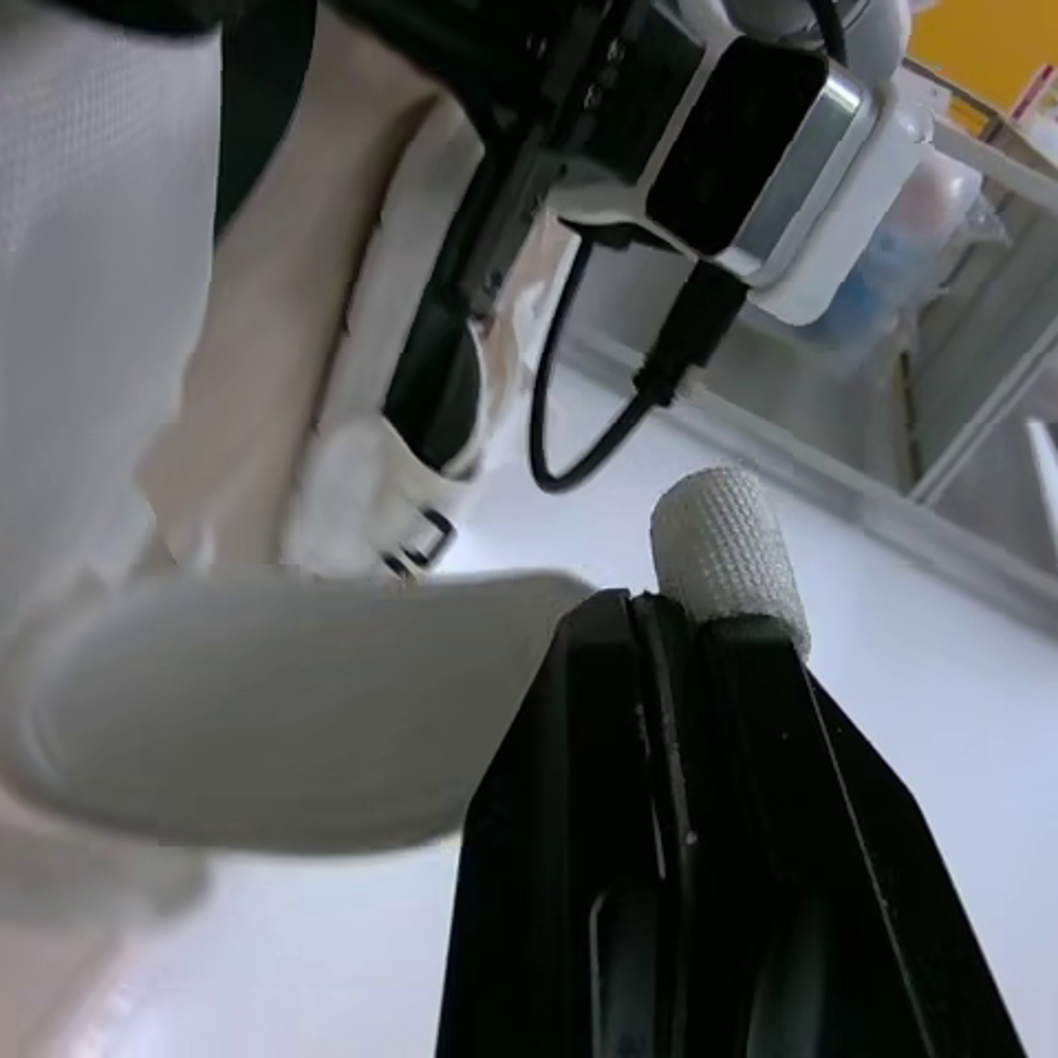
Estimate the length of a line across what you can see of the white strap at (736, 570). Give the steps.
Actual size ≈ 1.4 cm
Opposite edges: (660, 591), (788, 556)
Apparent size = √((788 − 660)² + (591 − 556)²) = 133 px
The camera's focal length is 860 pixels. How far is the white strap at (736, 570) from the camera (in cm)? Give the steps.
Distance = focal length × actual size / apparent size = 860 × 1.4 / 133 = 9.1 cm
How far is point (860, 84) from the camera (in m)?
0.165
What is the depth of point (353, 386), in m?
0.332
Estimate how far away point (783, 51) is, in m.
0.165
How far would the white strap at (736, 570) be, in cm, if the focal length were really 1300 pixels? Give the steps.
Distance = focal length × actual size / apparent size = 1300 × 1.4 / 133 = 13.7 cm
